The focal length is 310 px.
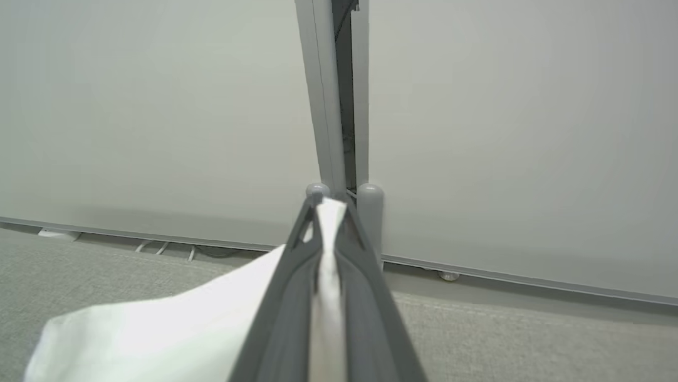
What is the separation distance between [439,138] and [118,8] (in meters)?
0.417

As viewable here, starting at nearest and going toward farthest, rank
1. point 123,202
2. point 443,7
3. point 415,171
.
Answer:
point 443,7
point 415,171
point 123,202

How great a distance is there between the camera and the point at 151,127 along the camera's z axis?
44.6cm

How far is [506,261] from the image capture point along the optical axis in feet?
1.645

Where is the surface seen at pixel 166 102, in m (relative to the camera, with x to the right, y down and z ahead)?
(-0.239, -0.123, 0.415)

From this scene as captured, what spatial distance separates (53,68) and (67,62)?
31 millimetres

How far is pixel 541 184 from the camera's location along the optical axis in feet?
1.318

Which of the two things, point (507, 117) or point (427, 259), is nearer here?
point (507, 117)

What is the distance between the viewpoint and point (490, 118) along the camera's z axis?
35.9 centimetres

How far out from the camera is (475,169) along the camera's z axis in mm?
405

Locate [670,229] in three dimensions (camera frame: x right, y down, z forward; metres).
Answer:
(0.449, 0.053, 0.406)

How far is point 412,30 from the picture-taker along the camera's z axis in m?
0.316

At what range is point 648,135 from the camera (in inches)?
13.30

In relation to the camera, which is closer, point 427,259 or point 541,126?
point 541,126

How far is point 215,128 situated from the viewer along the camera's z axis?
0.431 m

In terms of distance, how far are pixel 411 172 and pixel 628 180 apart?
263 mm

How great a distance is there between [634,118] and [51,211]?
1006mm

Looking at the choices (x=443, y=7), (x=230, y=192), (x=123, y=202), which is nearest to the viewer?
(x=443, y=7)

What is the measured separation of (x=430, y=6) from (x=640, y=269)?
0.501m

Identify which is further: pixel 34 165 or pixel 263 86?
pixel 34 165

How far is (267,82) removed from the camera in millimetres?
376

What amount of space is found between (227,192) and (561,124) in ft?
1.551

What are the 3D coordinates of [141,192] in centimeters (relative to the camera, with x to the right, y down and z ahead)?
(-35.9, 0.3, 54.3)
